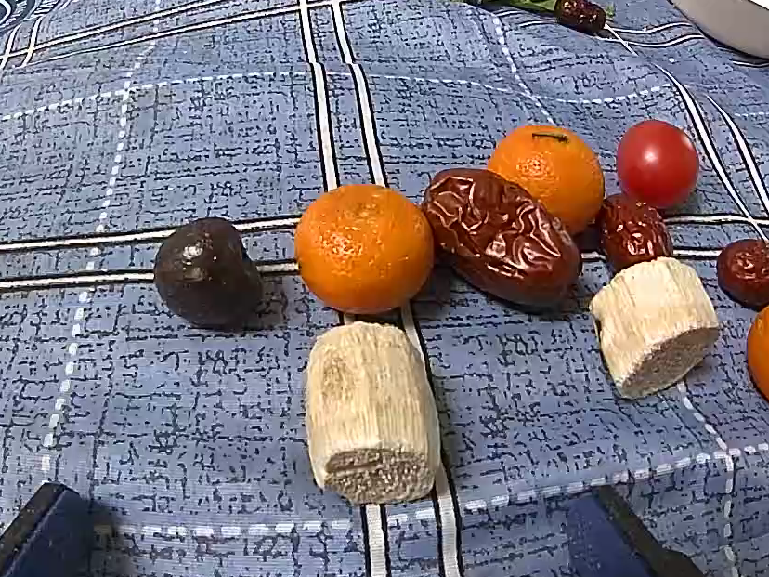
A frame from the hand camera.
If the dark round fruit @ column 204, row 273 started tipping sideways toward the pale cylindrical chunk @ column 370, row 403, which side of the dark round fruit @ column 204, row 273, left or right as the camera sees it, would need a brace?
Right

To grab the dark round fruit @ column 204, row 273 from the side while staying clear of the pale cylindrical chunk, approach from its right or left side, camera's view?
Left

